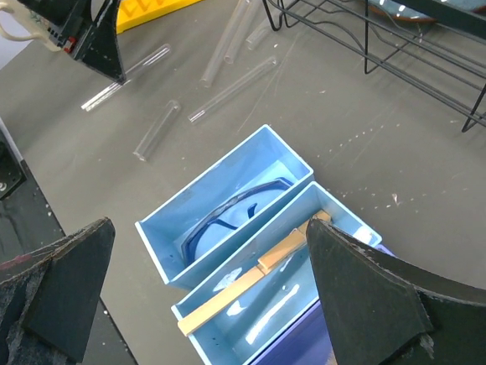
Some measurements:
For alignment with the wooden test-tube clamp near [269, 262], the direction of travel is right.
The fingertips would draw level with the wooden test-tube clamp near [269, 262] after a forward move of 0.053 metres.
